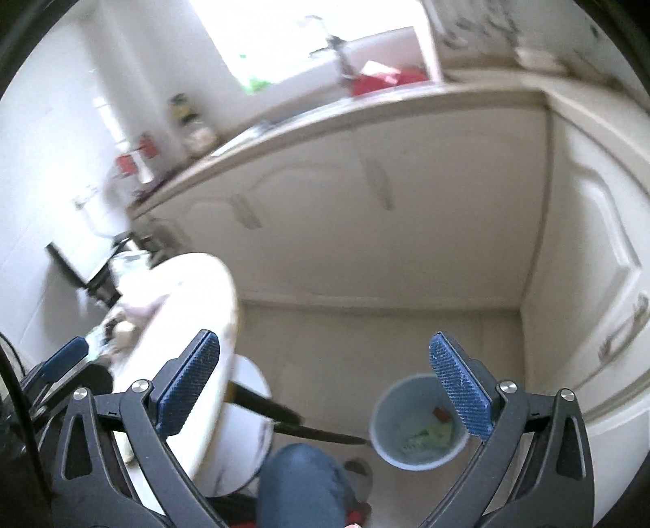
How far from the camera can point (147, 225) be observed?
44.44 inches

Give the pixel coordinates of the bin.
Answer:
[418,426]

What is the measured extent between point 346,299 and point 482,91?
2.882 feet

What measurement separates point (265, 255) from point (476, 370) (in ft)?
3.098

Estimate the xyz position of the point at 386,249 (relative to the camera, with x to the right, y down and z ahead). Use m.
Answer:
(0.198, -0.045, 0.753)

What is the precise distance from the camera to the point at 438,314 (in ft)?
3.038

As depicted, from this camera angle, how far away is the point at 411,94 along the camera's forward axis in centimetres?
41.7

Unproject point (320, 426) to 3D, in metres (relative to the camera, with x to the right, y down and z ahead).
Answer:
(-0.006, 0.611, 0.800)

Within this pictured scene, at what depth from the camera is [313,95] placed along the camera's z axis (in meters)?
0.974

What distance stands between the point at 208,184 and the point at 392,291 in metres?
0.764

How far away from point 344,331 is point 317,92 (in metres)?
1.094

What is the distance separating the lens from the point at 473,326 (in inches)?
32.33

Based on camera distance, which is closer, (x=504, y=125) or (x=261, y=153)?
(x=504, y=125)

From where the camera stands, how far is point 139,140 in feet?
3.498

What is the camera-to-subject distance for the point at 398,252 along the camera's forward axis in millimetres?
742

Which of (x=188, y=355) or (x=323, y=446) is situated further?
(x=323, y=446)

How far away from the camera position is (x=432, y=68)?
1.516 feet

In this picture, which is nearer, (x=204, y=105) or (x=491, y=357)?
(x=491, y=357)
